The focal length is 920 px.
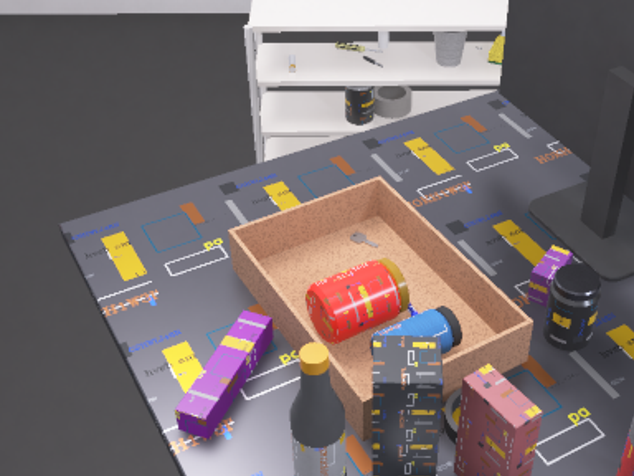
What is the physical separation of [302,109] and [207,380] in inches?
54.45

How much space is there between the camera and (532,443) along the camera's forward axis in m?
0.97

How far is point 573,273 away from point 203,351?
510 millimetres

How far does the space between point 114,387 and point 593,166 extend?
1.41 metres

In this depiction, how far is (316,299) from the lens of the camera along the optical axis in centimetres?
122.8

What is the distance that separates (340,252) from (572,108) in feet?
1.40

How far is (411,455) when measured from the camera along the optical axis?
1.01 metres

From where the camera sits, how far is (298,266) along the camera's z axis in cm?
138.7

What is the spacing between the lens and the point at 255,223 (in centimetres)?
135.6

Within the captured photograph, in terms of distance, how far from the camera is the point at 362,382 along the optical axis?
1203 mm

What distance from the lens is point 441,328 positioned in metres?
1.20

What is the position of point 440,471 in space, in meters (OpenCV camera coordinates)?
(0.148, 0.281, 1.091)

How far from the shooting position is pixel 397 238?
56.27 inches

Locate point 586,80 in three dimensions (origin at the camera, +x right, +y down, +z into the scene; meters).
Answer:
(0.407, -0.239, 1.360)

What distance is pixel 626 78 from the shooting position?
1.25m

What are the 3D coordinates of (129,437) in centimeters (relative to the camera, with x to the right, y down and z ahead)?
(-44.1, 47.0, 219.8)
